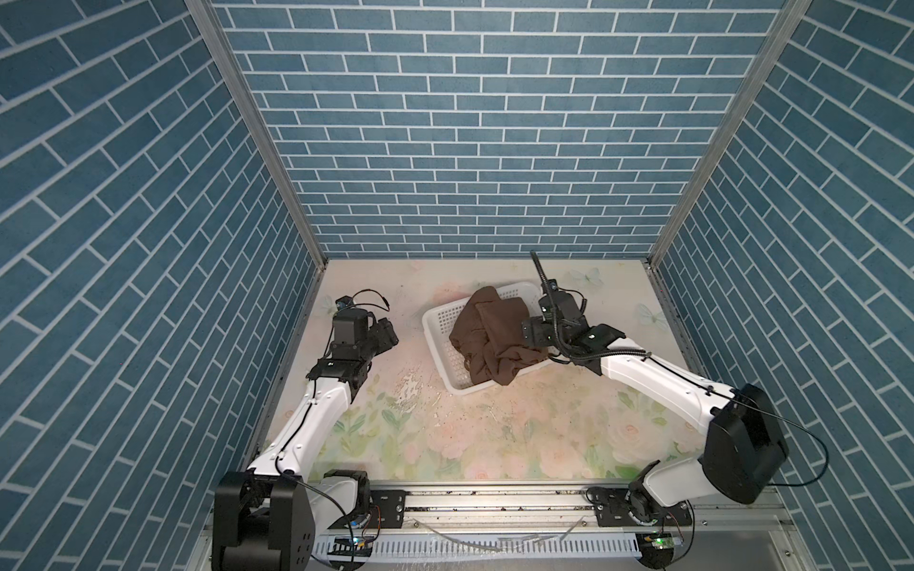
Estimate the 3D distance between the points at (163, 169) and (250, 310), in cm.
36.7
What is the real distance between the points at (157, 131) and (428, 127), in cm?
54.7
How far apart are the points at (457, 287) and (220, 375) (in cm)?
66.3
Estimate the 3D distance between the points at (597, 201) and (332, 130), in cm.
78.5
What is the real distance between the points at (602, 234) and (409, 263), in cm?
67.1
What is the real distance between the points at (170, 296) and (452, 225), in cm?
74.4
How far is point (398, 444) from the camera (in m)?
0.84
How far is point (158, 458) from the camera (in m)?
0.62
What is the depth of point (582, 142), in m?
0.94
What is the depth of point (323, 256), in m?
1.25
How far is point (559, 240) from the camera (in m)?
1.20
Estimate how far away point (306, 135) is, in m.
0.92
